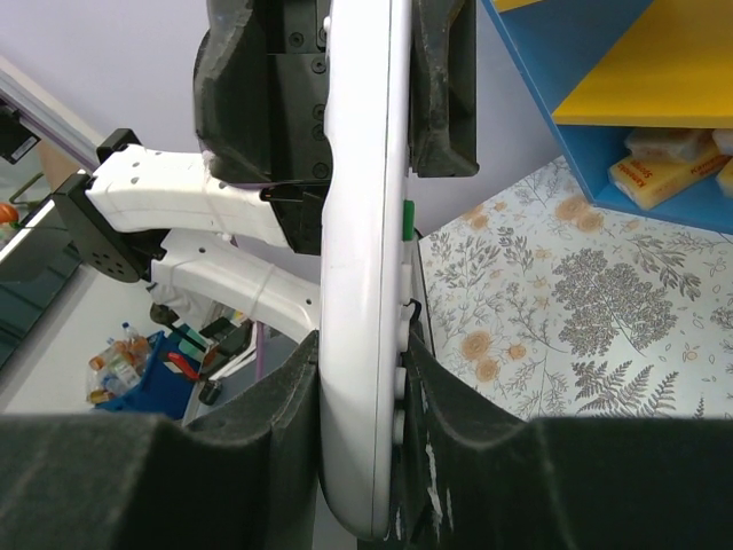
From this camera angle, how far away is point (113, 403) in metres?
2.09

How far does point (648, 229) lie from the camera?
0.48 metres

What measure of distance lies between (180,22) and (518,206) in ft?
1.68

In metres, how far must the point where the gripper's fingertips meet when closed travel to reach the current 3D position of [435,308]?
0.48

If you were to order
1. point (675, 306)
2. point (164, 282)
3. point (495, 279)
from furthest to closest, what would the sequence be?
point (495, 279) → point (164, 282) → point (675, 306)

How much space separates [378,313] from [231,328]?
94.6cm

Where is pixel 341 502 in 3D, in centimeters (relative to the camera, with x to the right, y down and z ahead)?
(-0.6, 4.9, 9.9)

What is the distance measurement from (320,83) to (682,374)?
38.1 centimetres

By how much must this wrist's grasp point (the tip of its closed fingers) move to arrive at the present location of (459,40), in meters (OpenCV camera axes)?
(0.035, -0.107, 0.014)

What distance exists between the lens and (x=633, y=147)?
483 mm

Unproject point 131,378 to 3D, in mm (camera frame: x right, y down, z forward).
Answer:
(-1141, 477, 2161)

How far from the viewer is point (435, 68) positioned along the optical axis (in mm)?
100

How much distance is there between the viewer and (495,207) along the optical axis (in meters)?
0.68

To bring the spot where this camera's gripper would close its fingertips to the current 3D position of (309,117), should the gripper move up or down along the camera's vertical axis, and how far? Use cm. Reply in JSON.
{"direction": "up", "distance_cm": 8.2}

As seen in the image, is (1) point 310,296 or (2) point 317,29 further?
(1) point 310,296

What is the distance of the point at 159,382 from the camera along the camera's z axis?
2.15m

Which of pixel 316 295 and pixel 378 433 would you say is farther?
pixel 316 295

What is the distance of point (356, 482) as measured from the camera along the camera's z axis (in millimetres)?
97

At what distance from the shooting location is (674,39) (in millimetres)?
420

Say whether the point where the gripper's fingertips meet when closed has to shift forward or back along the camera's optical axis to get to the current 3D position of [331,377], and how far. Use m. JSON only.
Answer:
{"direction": "back", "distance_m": 0.052}

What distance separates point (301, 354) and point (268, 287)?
0.36m

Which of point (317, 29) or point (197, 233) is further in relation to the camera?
point (197, 233)

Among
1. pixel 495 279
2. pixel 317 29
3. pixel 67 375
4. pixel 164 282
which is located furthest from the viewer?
pixel 67 375

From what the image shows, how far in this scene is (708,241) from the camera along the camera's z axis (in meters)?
0.43

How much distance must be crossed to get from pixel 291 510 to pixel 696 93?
0.45 meters

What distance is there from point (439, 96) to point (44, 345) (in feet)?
8.48

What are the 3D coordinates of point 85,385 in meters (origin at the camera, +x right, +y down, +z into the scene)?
(-1.372, 0.514, 2.170)
